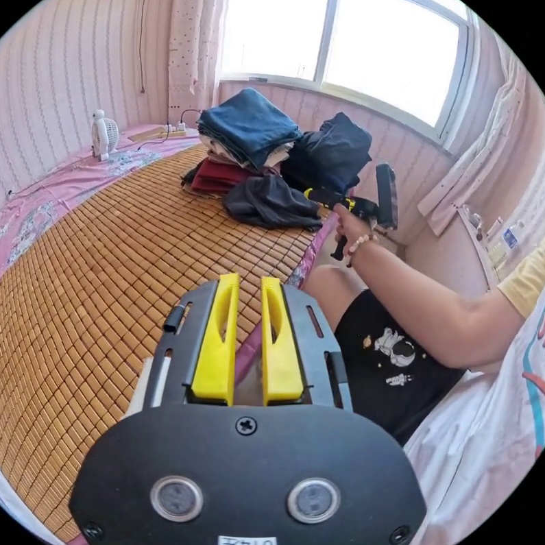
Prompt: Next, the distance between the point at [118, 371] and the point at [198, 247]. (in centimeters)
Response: Straight line: 40.5 cm.

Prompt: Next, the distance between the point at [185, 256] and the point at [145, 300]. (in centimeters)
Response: Straight line: 17.4 cm.

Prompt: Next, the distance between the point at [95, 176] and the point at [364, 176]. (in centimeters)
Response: Straight line: 215.7 cm.

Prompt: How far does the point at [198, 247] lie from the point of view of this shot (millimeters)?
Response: 554 mm.

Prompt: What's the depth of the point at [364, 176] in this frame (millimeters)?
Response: The depth is 1626 mm.

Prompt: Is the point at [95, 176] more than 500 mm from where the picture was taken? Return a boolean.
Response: true

